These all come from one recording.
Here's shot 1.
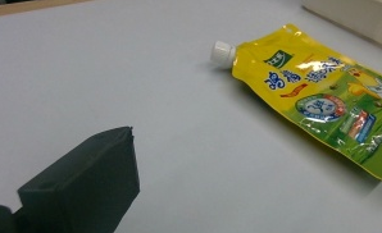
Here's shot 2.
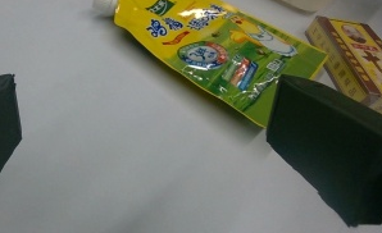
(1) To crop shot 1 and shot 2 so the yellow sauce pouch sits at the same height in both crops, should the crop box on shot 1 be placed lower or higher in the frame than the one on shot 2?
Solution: Lower.
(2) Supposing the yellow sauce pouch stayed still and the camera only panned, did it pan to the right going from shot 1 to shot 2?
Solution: Yes.
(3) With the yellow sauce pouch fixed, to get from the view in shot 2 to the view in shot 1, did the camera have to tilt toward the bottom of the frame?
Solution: No.
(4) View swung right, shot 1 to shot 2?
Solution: Yes.
